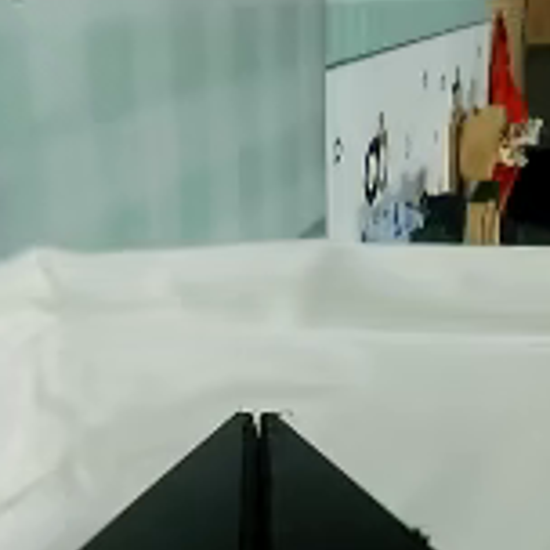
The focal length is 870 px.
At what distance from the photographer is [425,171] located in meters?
1.070

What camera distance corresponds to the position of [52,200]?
343 mm

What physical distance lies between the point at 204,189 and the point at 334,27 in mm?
244

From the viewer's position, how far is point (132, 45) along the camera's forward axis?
15.08 inches

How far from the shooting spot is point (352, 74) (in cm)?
73.0

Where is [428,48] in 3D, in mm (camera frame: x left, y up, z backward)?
(-178, 261, -1017)

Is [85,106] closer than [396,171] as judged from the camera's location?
Yes

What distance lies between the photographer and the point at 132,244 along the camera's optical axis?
16.22 inches

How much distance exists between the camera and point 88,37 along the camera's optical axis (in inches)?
13.73

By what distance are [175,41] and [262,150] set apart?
0.475ft

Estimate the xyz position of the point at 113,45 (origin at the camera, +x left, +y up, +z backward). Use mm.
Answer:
(68, 97, -369)

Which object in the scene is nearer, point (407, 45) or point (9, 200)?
point (9, 200)

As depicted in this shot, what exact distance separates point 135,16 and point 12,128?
97 millimetres

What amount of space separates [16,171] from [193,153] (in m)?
0.155

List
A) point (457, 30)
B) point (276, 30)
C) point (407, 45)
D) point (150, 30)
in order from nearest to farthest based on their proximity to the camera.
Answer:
point (150, 30) → point (276, 30) → point (407, 45) → point (457, 30)

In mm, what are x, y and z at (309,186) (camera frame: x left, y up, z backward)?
(-26, 67, -663)

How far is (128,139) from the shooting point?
39.3 centimetres

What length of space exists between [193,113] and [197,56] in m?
0.029

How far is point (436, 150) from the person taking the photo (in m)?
1.124

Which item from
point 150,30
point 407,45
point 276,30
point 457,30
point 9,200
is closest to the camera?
point 9,200

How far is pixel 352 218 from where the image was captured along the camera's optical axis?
78.9 centimetres

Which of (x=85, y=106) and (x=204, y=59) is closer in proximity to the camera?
(x=85, y=106)

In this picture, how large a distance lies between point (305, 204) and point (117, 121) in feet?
0.954
